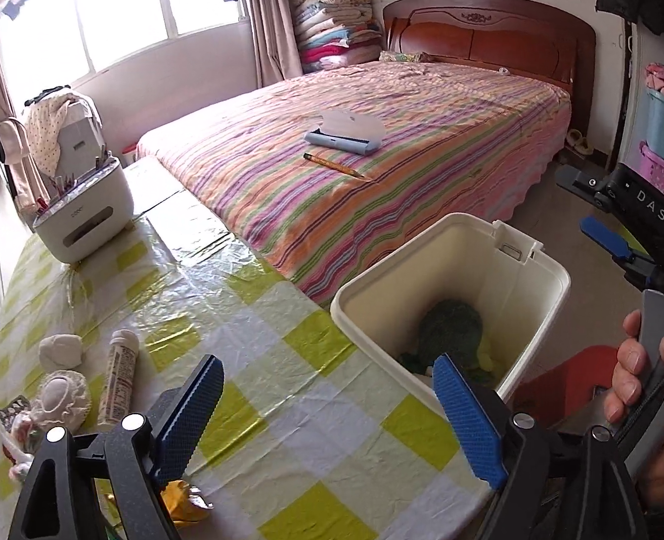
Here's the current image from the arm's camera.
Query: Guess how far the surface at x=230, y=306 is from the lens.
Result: approximately 29.4 cm
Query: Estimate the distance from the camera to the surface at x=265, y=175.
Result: approximately 49.8 cm
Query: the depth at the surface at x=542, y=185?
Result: approximately 125.2 cm
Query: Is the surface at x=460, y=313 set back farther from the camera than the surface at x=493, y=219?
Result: no
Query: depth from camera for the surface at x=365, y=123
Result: approximately 51.0 cm
